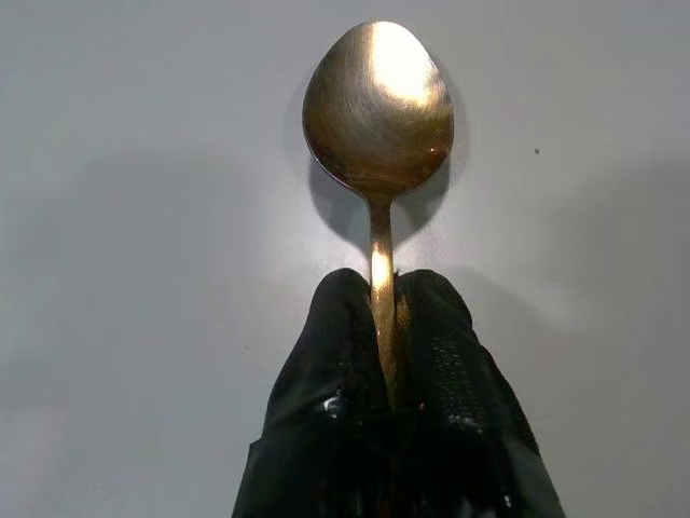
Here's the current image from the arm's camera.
From where the picture was taken, the metal spoon seen at (x=377, y=107) is about 10.7 cm away.
The camera is separated from the spot at pixel (x=364, y=354) by 6.9 cm.
For the spot at pixel (x=477, y=49) versus the spot at pixel (x=347, y=359), closer to the camera is the spot at pixel (x=347, y=359).
The spot at pixel (x=316, y=140) appears at a camera distance of 10.5 cm.
